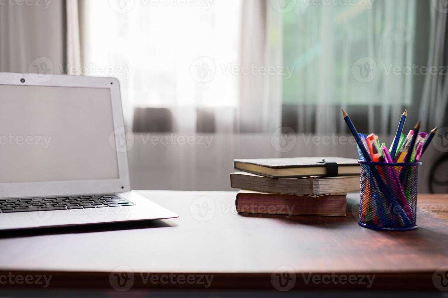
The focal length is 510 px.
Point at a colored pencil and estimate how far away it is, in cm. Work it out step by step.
Pixel: (356, 136)
Edges: (342, 109), (369, 161)
Size in pixels = √((369 − 342)² + (161 − 109)²) = 59 px
True size ≈ 8.9 cm
Depth = focal length × true size / size in pixels = 510 × 8.9 / 59 = 76.9 cm
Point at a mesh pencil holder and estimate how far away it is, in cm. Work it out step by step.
Pixel: (388, 195)
Edges: (388, 163), (388, 229)
Size in pixels = 229 − 163 = 66 px
True size ≈ 9.7 cm
Depth = focal length × true size / size in pixels = 510 × 9.7 / 66 = 75.0 cm
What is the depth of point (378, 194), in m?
0.758
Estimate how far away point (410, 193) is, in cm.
75.8
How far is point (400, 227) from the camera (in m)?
0.760
